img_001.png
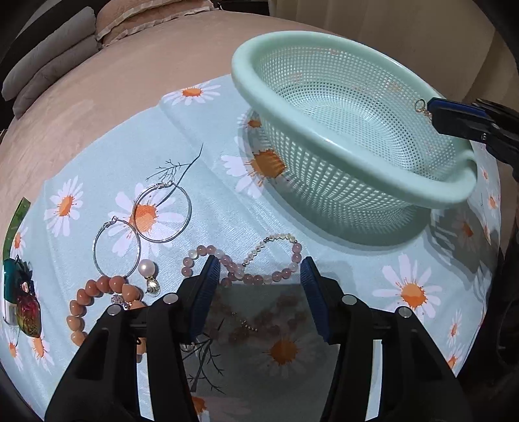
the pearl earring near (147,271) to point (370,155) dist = 13.5 cm
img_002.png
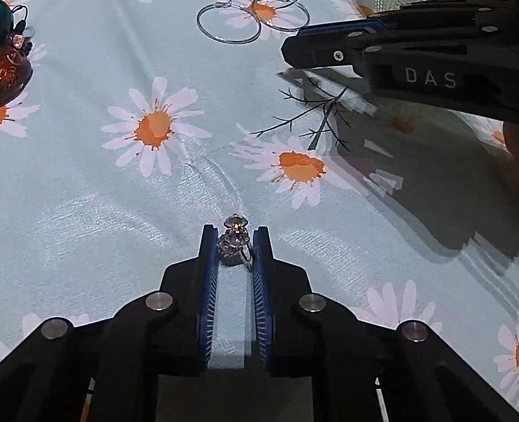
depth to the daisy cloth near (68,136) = 14.4 cm
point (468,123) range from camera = 20.4 cm
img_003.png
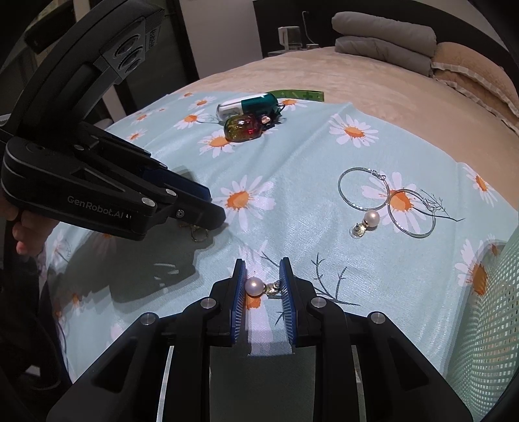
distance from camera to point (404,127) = 18.6 cm
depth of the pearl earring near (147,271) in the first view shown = 10.9 cm
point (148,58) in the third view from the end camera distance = 27.1 cm
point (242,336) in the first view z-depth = 9.9 cm
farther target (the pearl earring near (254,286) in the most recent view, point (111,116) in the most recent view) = point (111,116) in the most recent view
